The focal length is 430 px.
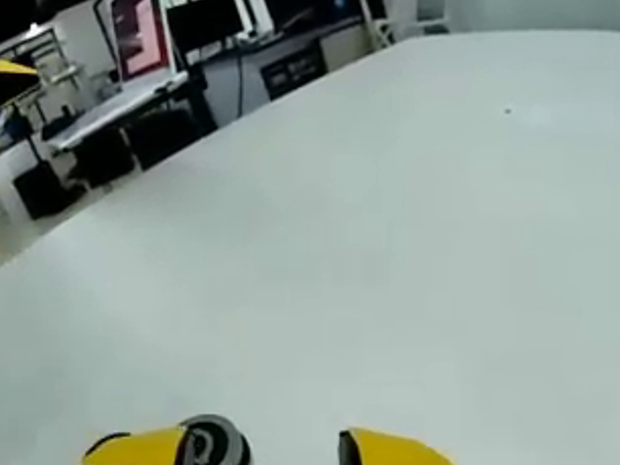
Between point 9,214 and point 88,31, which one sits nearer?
point 9,214

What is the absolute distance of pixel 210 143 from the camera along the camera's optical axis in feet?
2.27

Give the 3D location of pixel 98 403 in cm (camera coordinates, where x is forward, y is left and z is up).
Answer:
(23.4, 13.1, -11.0)

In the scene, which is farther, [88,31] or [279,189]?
[88,31]

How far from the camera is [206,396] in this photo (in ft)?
0.73

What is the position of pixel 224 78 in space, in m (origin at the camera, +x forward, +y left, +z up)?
(2.046, 0.422, 0.782)

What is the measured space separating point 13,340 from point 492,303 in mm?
394

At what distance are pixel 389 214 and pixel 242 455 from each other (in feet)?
0.72

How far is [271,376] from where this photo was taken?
0.740 feet

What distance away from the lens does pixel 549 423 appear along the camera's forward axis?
0.15 metres

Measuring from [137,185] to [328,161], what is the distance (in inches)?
12.35

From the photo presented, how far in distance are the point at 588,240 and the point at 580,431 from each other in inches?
5.47

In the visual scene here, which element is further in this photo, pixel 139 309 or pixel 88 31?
pixel 88 31

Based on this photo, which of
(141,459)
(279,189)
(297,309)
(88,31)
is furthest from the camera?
(88,31)

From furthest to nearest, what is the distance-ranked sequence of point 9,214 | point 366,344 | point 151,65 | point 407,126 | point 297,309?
point 9,214 > point 151,65 > point 407,126 > point 297,309 > point 366,344

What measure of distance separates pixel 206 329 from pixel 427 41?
38.51 inches

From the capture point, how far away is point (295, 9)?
10.035 ft

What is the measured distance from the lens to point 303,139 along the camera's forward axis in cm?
55.9

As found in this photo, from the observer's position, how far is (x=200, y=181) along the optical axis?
20.98 inches

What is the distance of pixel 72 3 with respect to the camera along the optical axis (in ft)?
14.14

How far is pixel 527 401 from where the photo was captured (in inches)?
6.55

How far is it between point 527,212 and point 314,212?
0.587 feet

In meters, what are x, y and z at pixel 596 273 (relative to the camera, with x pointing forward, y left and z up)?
(0.213, -0.170, -0.025)
